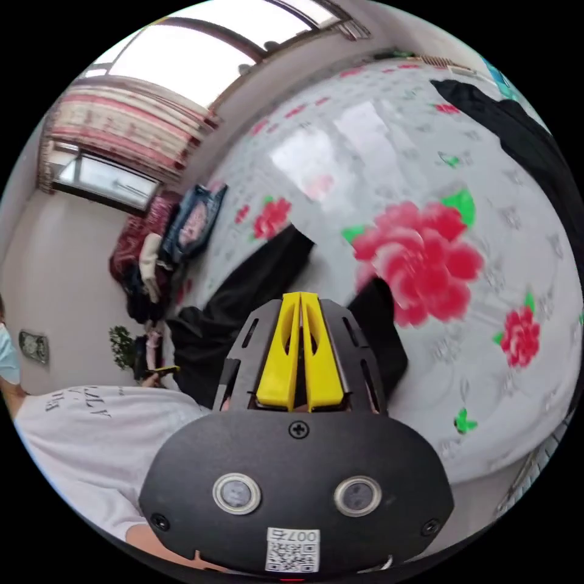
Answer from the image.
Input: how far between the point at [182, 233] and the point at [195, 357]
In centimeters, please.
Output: 50.4 centimeters
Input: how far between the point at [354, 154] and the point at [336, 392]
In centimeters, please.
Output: 48.3 centimeters
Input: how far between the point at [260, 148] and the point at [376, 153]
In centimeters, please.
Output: 70.5 centimeters
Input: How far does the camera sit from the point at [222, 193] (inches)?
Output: 29.7 inches
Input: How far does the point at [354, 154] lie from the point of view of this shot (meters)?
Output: 0.316 meters
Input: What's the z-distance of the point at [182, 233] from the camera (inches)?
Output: 24.2 inches
